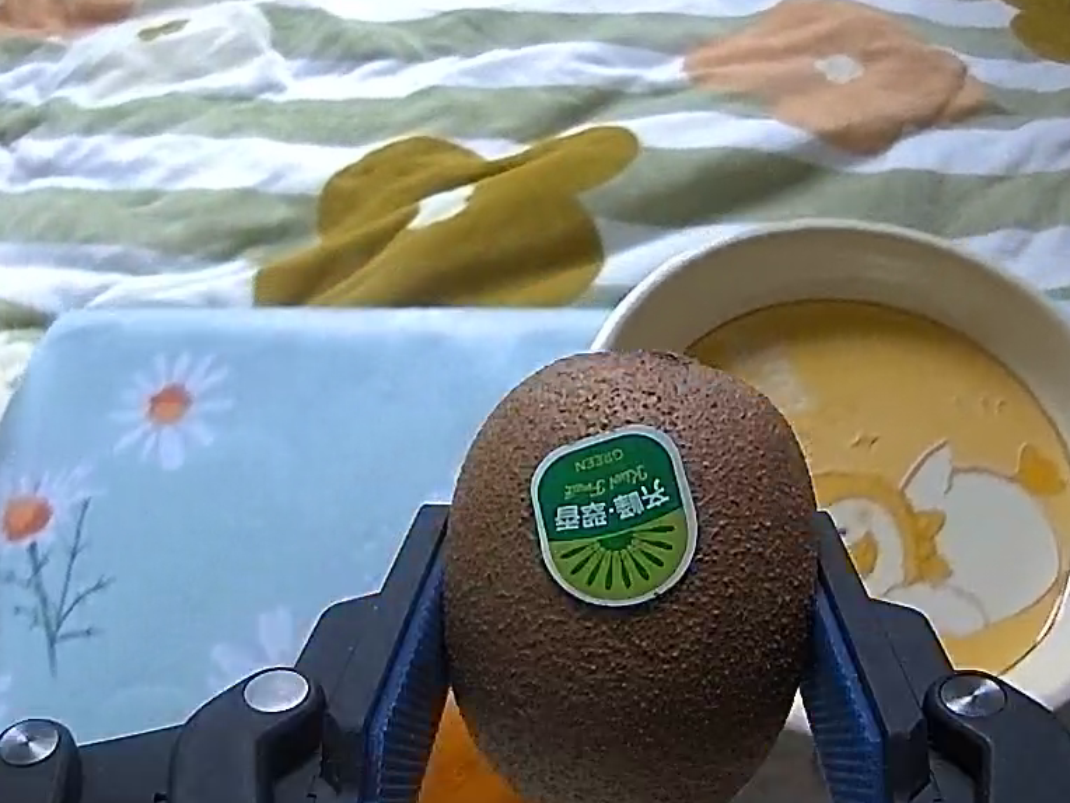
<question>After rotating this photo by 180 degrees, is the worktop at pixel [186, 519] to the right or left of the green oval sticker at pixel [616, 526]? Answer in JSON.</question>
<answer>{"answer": "right"}</answer>
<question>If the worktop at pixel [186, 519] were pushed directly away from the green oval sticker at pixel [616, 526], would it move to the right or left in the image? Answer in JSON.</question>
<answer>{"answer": "left"}</answer>
